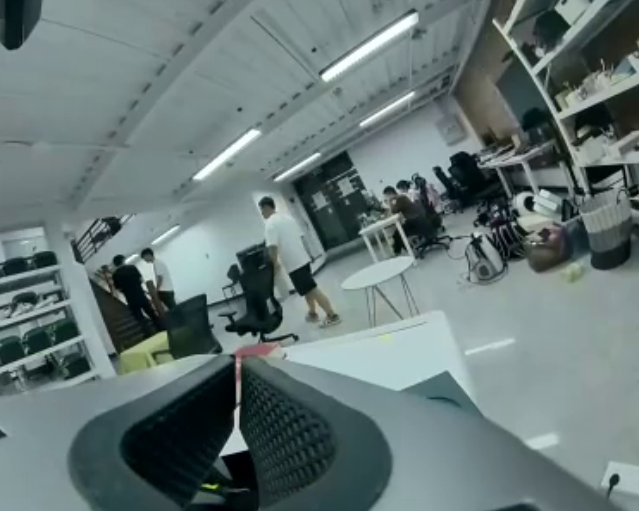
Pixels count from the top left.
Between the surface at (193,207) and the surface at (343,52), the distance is 146 in.
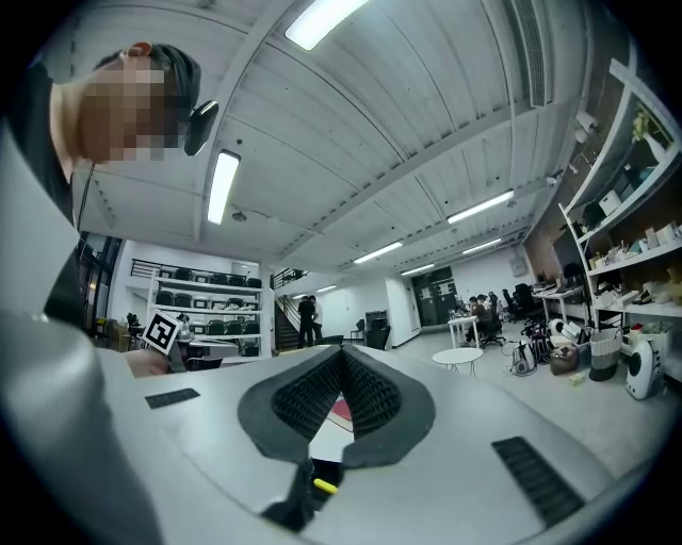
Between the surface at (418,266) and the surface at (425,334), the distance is 106 in.
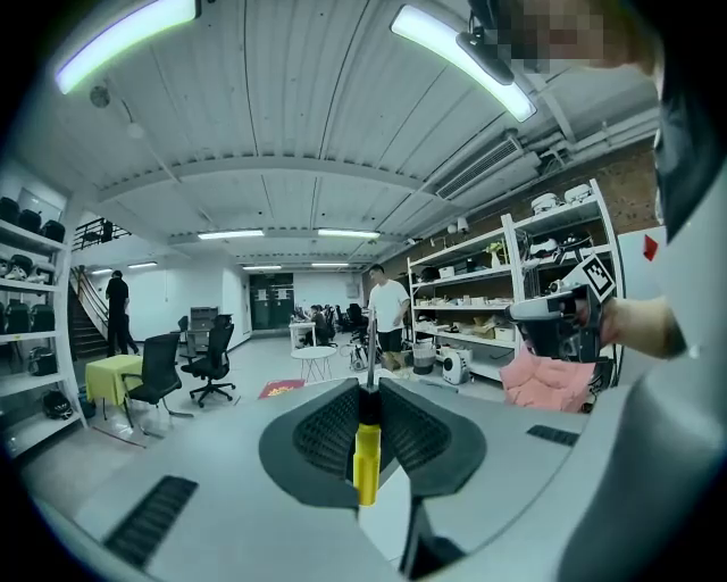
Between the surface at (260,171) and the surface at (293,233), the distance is 83 in.
